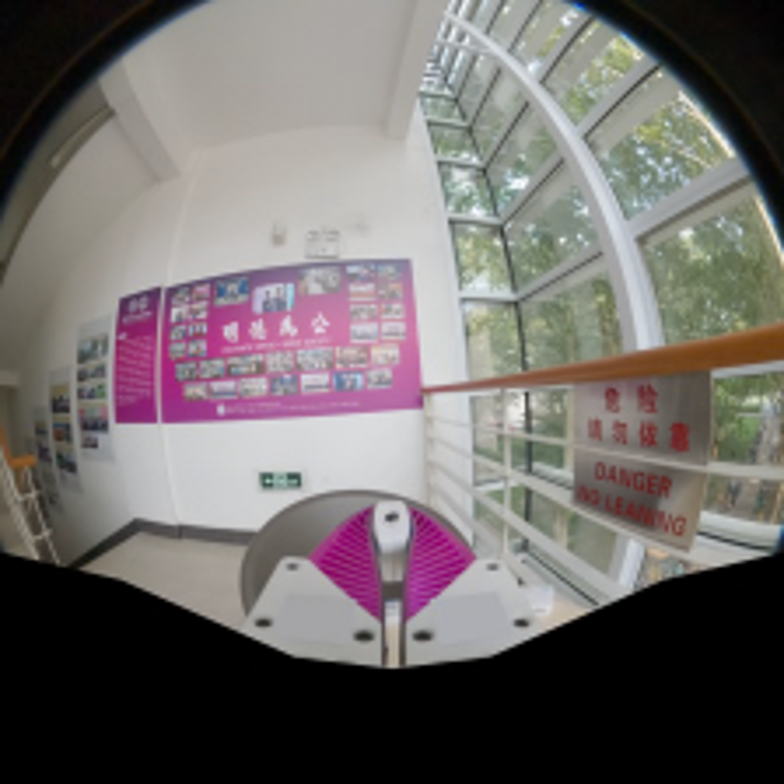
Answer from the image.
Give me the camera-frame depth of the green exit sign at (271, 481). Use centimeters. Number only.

216.9

